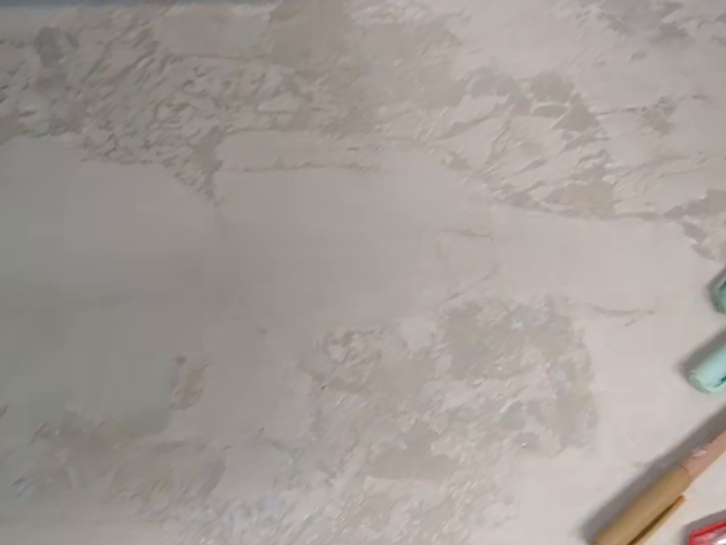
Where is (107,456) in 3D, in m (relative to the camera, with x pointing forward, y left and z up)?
(0.341, 0.108, -0.077)

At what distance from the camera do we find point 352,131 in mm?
430

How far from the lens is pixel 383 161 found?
0.42 metres

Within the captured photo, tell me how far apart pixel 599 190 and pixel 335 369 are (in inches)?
7.11

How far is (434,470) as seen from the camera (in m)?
0.33

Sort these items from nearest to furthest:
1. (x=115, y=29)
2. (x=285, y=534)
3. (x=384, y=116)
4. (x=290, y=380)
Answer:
1. (x=285, y=534)
2. (x=290, y=380)
3. (x=384, y=116)
4. (x=115, y=29)

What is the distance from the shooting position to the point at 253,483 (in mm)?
333

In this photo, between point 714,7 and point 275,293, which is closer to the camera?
point 275,293

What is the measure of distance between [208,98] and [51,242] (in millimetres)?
110

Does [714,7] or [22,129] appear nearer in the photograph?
[22,129]

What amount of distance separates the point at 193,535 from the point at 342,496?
6.3 cm

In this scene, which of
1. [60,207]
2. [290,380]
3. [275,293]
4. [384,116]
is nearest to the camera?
[290,380]

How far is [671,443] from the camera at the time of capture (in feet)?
1.10

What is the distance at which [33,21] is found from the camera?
0.47 metres

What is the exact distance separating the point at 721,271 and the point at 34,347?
349 mm

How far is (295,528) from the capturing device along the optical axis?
323mm

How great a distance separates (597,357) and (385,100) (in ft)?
0.61

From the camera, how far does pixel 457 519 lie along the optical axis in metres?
0.32

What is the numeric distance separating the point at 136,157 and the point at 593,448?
27.4cm

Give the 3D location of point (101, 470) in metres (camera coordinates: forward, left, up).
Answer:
(0.338, 0.109, -0.082)

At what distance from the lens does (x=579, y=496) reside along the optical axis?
325 millimetres

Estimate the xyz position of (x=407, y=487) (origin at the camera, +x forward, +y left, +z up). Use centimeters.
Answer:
(33.0, -2.1, -9.3)

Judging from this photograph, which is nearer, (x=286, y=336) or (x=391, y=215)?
(x=286, y=336)
